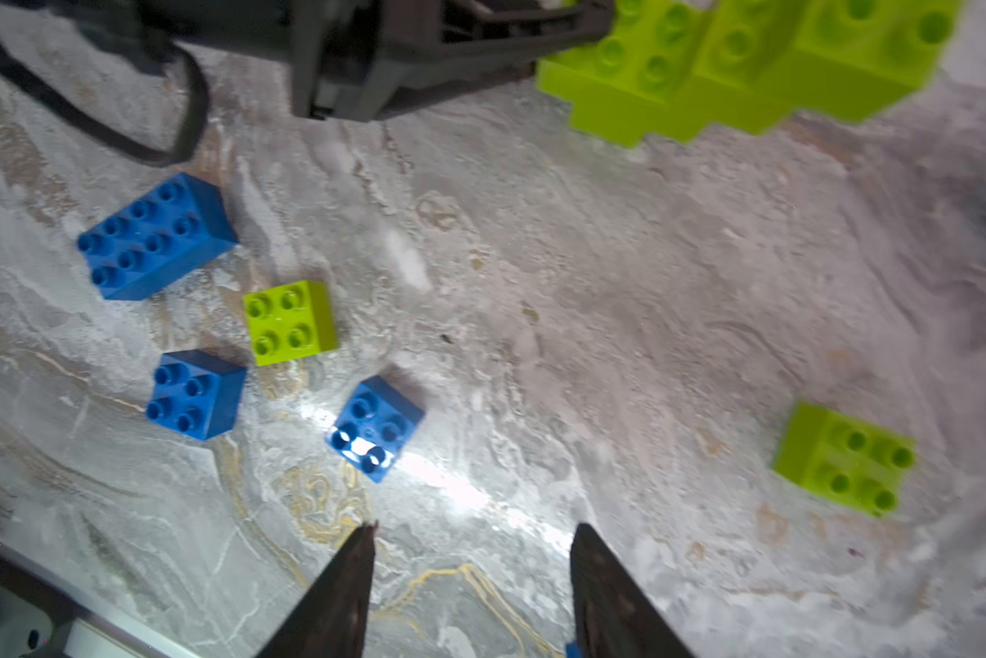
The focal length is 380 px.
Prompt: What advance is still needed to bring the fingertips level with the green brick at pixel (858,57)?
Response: 1.8 inches

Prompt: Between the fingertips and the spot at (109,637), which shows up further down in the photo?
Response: the spot at (109,637)

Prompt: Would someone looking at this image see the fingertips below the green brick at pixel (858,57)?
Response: yes

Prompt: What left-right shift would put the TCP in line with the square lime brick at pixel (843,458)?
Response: right 5.7 inches

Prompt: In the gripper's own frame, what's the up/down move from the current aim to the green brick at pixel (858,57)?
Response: up 4.0 inches

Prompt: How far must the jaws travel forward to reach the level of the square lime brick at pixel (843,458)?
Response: 1.9 inches

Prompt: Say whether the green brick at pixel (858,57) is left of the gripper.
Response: no

